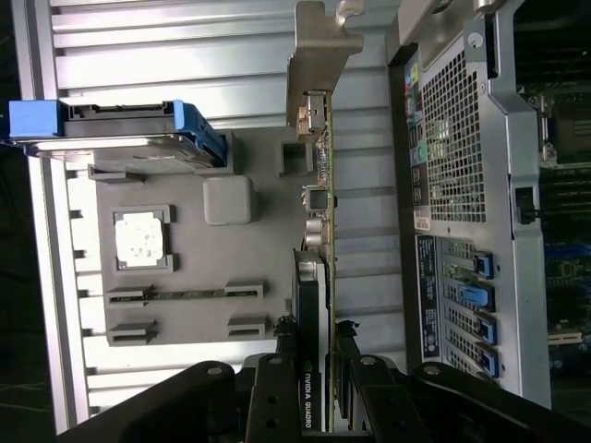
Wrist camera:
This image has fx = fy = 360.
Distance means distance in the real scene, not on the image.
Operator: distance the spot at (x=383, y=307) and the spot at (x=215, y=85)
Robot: Approximately 0.278 m.
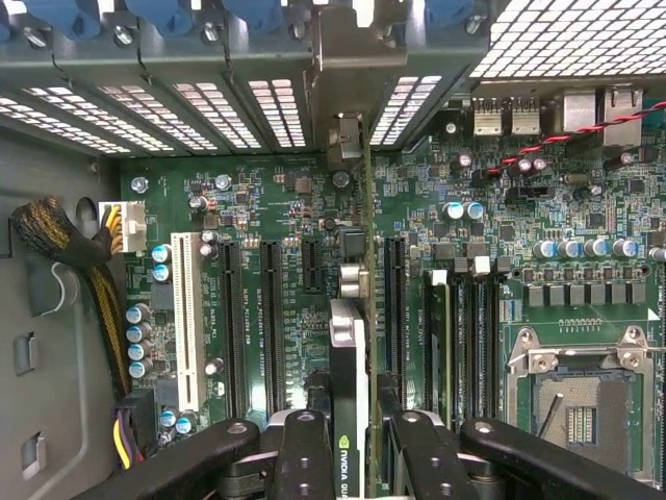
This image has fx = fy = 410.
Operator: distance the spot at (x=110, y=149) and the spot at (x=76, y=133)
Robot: Approximately 0.028 m.
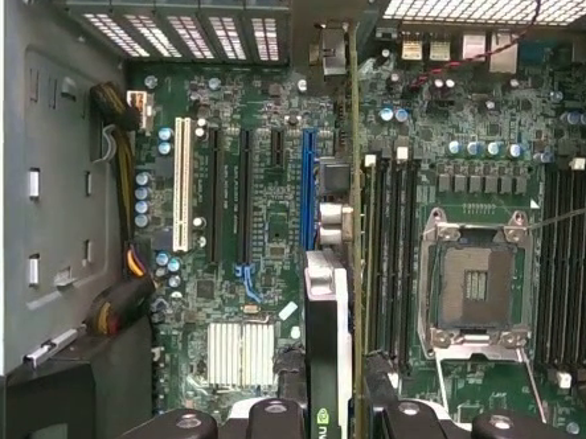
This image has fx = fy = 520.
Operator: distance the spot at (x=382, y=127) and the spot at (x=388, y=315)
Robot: Approximately 0.126 m.
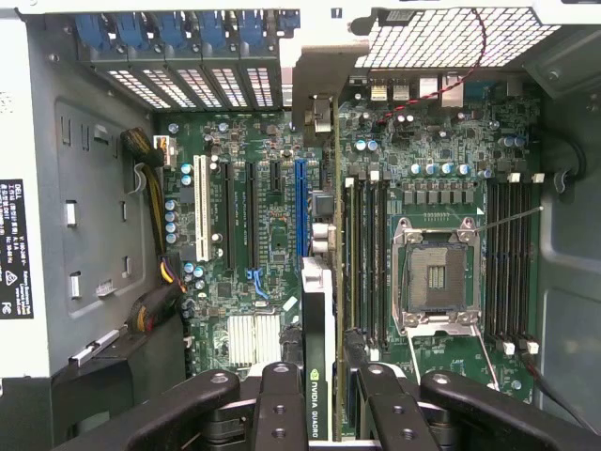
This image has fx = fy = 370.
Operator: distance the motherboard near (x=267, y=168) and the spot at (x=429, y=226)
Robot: Approximately 0.147 m.
